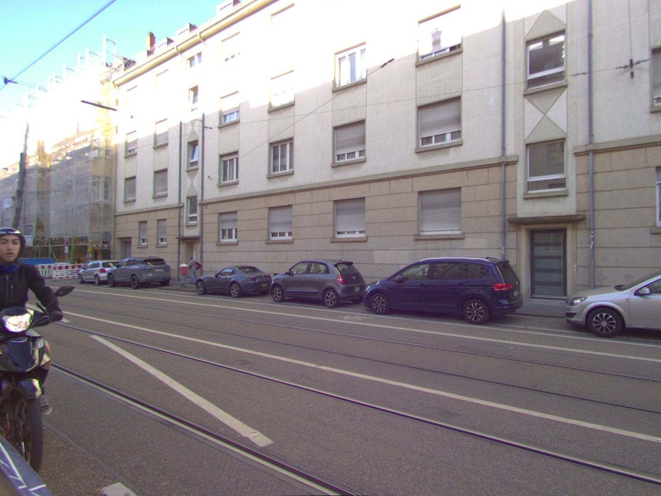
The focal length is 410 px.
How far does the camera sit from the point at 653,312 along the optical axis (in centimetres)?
816

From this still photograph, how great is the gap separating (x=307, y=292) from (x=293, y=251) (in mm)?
5867

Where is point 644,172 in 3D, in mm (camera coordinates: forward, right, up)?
(11421, 8704, 2041)

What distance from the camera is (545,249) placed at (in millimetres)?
13385

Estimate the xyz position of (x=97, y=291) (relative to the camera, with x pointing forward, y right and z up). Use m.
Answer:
(20.49, -11.58, -2.09)

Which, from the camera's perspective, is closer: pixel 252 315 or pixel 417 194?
pixel 252 315

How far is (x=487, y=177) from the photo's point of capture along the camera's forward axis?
14068mm

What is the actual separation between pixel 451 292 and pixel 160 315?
758 centimetres

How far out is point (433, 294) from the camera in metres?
11.0

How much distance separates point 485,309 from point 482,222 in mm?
4783

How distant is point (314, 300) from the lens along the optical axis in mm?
13902

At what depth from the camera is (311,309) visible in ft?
43.8

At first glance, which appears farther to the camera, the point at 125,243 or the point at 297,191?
the point at 125,243

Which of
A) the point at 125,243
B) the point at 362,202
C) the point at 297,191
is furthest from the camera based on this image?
the point at 125,243

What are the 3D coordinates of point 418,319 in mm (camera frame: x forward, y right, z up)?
(11068, 2356, -1873)

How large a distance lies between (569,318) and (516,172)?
5757 mm

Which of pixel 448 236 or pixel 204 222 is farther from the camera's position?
pixel 204 222

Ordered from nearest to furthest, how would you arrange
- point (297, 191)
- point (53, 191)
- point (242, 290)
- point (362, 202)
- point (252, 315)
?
1. point (252, 315)
2. point (242, 290)
3. point (362, 202)
4. point (297, 191)
5. point (53, 191)

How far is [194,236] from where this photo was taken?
24845 millimetres

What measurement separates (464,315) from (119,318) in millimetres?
8834

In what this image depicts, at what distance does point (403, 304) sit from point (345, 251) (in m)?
6.48

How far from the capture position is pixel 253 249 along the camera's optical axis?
21.4m

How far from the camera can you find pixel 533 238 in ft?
44.5
